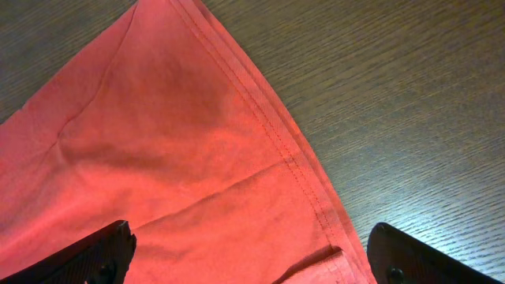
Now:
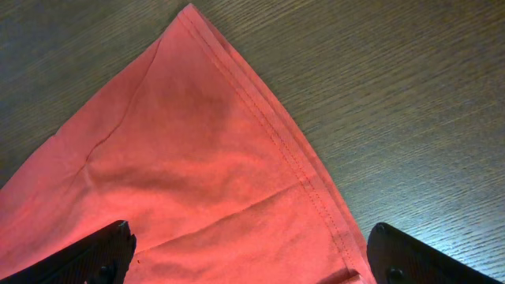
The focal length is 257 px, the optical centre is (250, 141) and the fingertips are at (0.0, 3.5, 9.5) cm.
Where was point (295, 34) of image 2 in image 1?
[274, 4]
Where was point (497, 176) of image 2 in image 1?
[475, 148]
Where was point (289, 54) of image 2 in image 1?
[269, 25]
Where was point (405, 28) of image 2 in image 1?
out of view
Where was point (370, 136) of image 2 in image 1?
[352, 111]
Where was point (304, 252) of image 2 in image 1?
[287, 230]
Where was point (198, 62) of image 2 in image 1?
[176, 31]
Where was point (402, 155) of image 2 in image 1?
[384, 129]
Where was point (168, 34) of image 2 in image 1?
[142, 3]
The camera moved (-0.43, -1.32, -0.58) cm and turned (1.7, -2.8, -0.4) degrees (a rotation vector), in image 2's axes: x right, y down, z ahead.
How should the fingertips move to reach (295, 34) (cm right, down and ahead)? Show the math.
Same point in image 1: (274, 4)
Lens distortion: small
Corrected for the turn = (274, 4) rotated by (-1.7, 2.8, 0.4) degrees = (287, 13)
Disparity in y = 13 − 34 = -21 px
Pixels from centre = 13 − 141 = -128 px
Depth = (focal length × move down − pixels from centre × move ahead) / disparity = (257 × (-1.32) − (-128) × (-0.58)) / (-21) = (-339.24 − 74.24) / (-21) = -413.48 / (-21) = 19.7 cm
Right of the camera = (x − centre x) × depth / focal length = (295 − 250) × 19.7 / 257 = 3.4 cm
Down from the camera = (y − centre y) × depth / focal length = (34 − 141) × 19.7 / 257 = -8.2 cm
Offset = (right, down, depth) − fingertips = (3.4, -8.2, 19.7) − (0.0, 3.5, 9.5) = (3.4, -11.7, 10.2) cm
Between the fingers? no
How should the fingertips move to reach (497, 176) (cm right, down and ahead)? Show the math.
Same point in image 1: (475, 148)
Lens distortion: small
Corrected for the turn = (475, 148) rotated by (-1.7, 2.8, 0.4) degrees = (498, 158)
Disparity in y = 158 − 176 = -18 px
Pixels from centre = 158 − 141 = 17 px
Depth = (focal length × move down − pixels from centre × move ahead) / disparity = (257 × (-1.32) − 17 × (-0.58)) / (-18) = (-339.24 − (-9.86)) / (-18) = -329.38 / (-18) = 18.3 cm
Right of the camera ≈ 17.8 cm
Down from the camera ≈ 2.5 cm
Offset = (right, down, depth) − fingertips = (17.8, 2.5, 18.3) − (0.0, 3.5, 9.5) = (17.8, -1.0, 8.8) cm
Between the fingers? no
